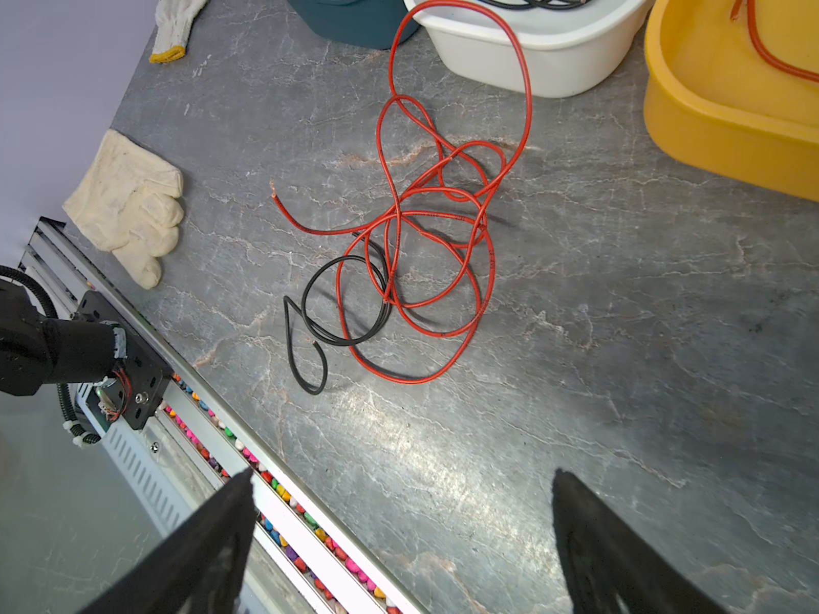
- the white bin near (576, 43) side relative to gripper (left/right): right
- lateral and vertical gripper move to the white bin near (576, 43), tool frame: right: 0.097 m; up: 0.118 m
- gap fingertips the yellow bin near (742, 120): 0.200 m
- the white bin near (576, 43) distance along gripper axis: 0.162 m
